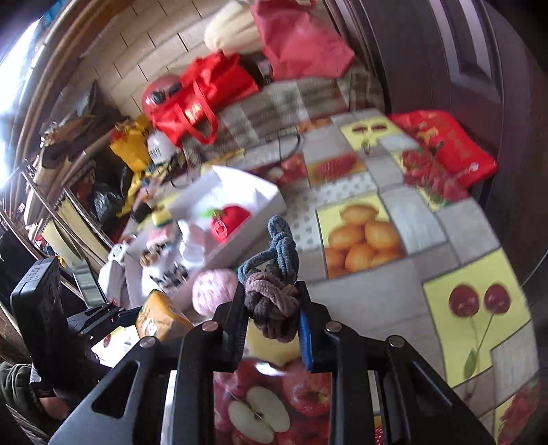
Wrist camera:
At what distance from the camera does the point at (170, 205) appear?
0.445m
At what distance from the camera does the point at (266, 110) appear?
0.603m
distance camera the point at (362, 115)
0.453m
